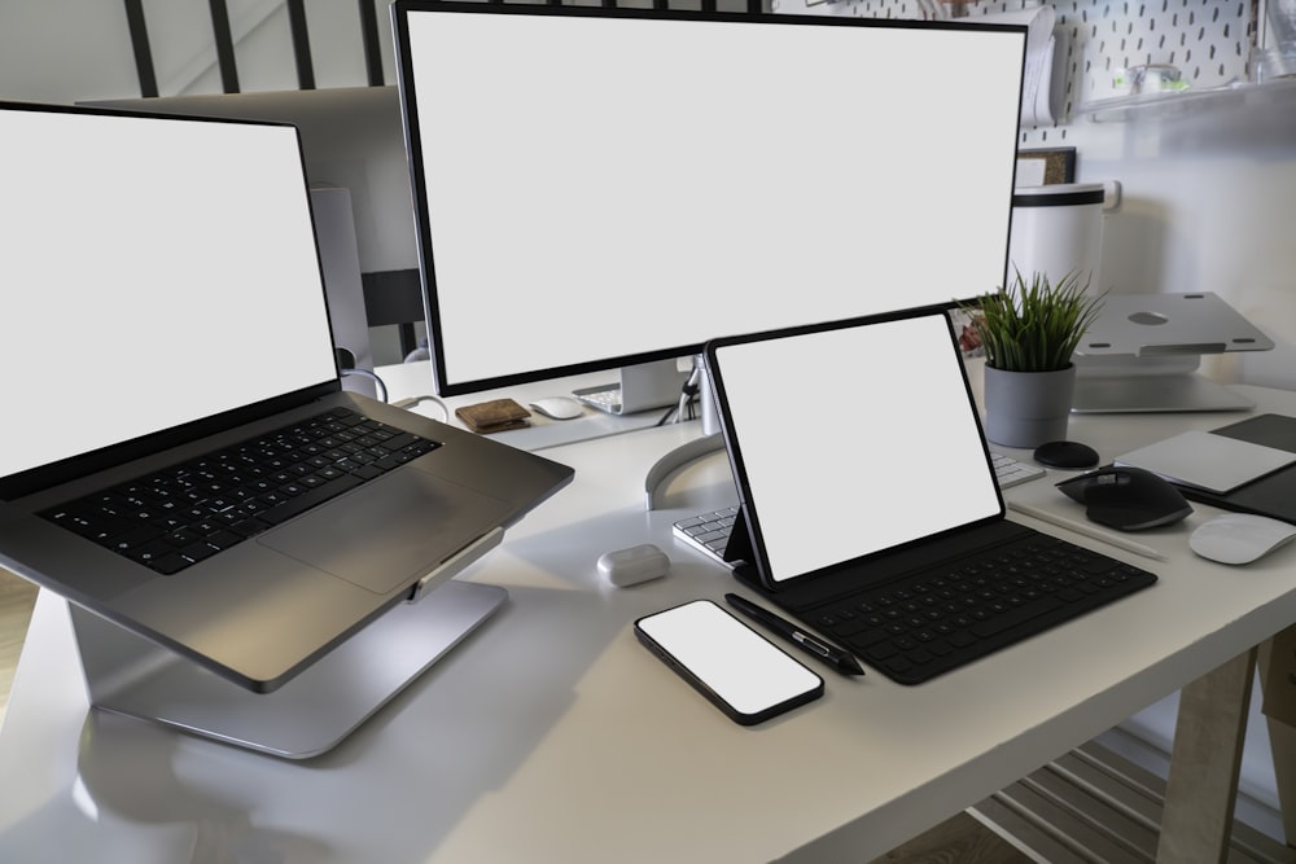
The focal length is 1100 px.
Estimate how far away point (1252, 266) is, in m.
1.435
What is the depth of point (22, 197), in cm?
73.3
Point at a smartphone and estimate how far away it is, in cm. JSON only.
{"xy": [729, 661], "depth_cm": 76.4}
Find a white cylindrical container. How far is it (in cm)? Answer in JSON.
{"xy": [1058, 232], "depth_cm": 143.9}
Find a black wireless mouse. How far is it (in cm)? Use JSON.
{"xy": [1126, 498], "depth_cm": 97.1}
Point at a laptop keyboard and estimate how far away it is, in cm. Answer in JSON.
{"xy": [236, 490], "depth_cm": 81.0}
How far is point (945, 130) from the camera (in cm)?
116.3
